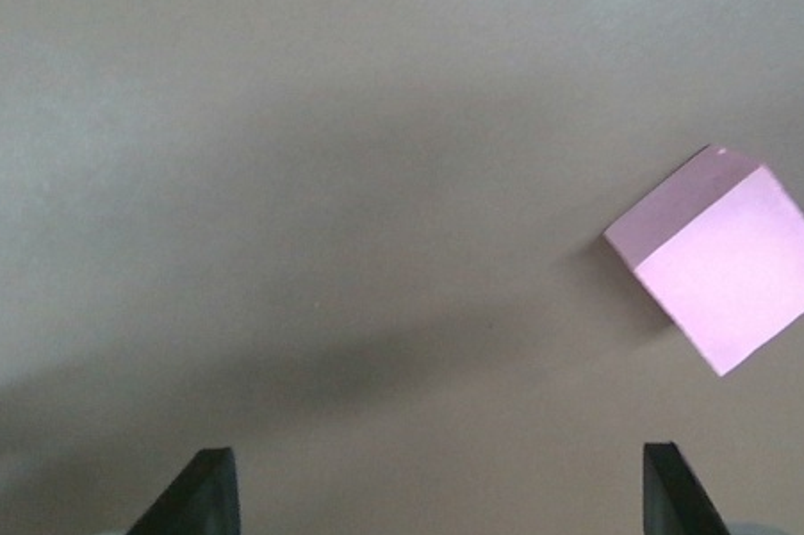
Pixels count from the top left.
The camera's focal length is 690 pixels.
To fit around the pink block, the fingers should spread 6 centimeters.
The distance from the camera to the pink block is 26 centimeters.
